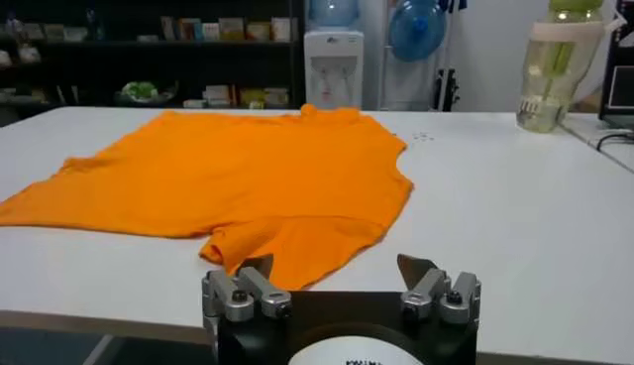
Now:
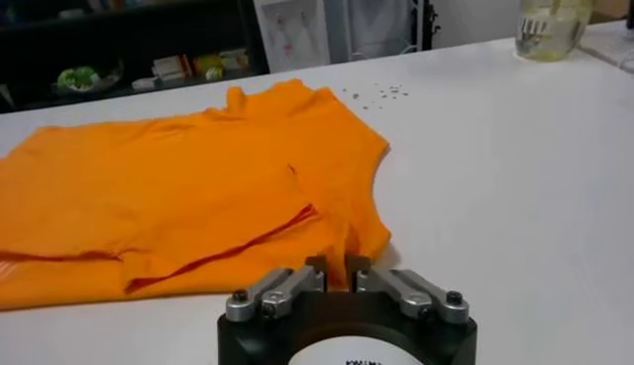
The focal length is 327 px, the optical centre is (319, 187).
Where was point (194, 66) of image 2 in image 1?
[239, 97]
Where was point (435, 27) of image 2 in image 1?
[455, 97]
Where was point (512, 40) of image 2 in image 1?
[514, 114]
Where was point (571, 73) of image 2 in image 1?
[552, 142]
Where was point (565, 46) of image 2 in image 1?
[550, 123]
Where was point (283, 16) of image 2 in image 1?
[327, 67]
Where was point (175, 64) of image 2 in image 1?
[224, 92]
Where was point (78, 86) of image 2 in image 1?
[137, 97]
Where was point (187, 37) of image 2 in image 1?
[239, 71]
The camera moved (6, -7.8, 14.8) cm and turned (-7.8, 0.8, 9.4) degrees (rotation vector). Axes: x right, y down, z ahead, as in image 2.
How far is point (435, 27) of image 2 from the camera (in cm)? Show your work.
In image 1: (455, 97)
Lens distortion: small
Corrected for the turn = (455, 97) rotated by (7.8, -0.8, -9.4) degrees = (436, 26)
Disparity in x = 436 - 435 = 1 px, too small to triangulate
Depth by eye ≈ 172.4 cm
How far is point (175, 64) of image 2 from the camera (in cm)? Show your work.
In image 1: (224, 92)
Lens distortion: small
Corrected for the turn = (224, 92) rotated by (7.8, -0.8, -9.4) degrees = (196, 60)
Disparity in x = 196 - 175 = 21 px
Pixels from centre = 196 - 319 = -123 px
Depth = (focal length × move right - pixels from centre × move ahead) / disparity = (327 × 6 - (-123) × 14.8) / 21 = (1962 - (-1820.4)) / 21 = 3782.4 / 21 = 180.1 cm
